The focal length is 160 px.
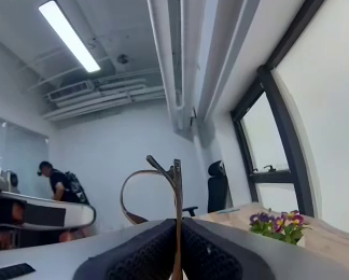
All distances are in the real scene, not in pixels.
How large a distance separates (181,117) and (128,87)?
3.948 feet

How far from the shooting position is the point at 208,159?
8.651 feet

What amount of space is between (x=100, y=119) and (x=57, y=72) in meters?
1.30

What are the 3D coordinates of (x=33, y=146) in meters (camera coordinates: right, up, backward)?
(-2.785, -0.135, -2.620)

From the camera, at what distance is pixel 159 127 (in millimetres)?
3188

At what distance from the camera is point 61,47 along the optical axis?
7.201 ft

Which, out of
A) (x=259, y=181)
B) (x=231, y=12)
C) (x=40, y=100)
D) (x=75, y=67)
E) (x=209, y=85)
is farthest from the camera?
(x=40, y=100)

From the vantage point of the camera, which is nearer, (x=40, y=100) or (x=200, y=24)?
(x=200, y=24)

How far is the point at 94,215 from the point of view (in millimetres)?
169

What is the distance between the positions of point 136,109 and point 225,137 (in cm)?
205.0

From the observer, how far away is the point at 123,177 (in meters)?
2.98

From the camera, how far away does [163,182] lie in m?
2.93

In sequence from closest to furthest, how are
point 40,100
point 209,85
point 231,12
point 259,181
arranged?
point 231,12 < point 259,181 < point 209,85 < point 40,100

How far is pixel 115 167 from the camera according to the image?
303.8 cm

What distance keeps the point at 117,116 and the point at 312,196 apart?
10.994ft

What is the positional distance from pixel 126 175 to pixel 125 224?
0.92 metres

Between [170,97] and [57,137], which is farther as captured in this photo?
[57,137]

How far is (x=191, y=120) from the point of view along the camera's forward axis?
107.31 inches

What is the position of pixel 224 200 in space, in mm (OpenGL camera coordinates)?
(535, -653, -1636)

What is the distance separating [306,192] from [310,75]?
0.76m

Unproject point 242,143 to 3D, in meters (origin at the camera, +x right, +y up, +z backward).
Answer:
(0.837, -0.046, -1.898)

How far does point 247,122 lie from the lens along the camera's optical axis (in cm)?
179.3

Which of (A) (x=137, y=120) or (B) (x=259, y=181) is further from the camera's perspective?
(A) (x=137, y=120)
